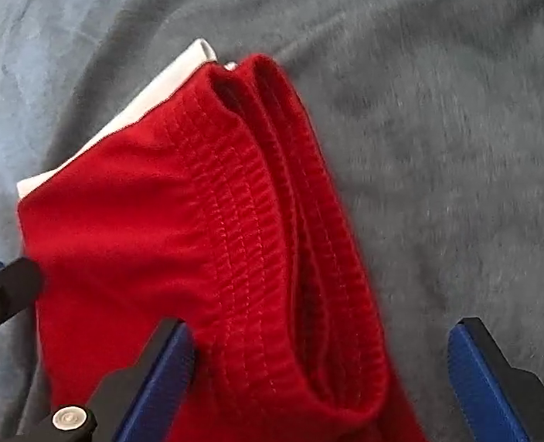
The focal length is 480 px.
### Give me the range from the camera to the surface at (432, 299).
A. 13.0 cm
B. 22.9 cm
A

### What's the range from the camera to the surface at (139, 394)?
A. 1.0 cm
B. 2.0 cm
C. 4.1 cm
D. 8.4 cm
D

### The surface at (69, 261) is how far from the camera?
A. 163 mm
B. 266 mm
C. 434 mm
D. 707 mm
A

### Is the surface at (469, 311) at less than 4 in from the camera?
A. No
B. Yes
A

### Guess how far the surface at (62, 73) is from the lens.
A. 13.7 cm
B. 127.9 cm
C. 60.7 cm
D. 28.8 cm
D

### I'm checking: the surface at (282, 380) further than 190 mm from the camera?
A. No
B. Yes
A

